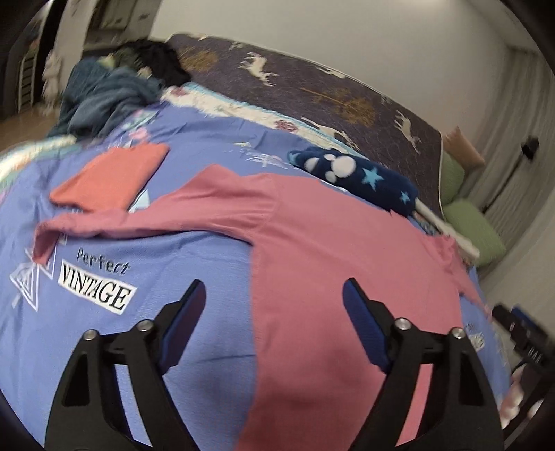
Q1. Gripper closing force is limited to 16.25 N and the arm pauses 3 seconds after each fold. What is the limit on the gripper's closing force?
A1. The gripper's closing force is limited to 16.25 N.

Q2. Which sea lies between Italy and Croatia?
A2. The Adriatic Sea lies between Italy and Croatia.

Q3. How far does the point at [219, 362] lie from the point of view of this shot? Report lengths in centimetres.
A3. 13.5

Q4. From the camera, how far is the point at [183, 95]? Report lengths in centimetres.
A4. 78.0

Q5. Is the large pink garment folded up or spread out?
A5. Spread out.

Q6. closest to cam between the shirt at [340, 271] and the folded orange garment at [111, 177]?
A6. shirt

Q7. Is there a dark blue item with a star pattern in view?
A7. Yes, there is.

Q8. distance from camera to the point at [161, 67]? Report lengths in centimetres.
A8. 73.1

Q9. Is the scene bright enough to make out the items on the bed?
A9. Yes, the scene is well lit and the items on the bed can be seen easily.

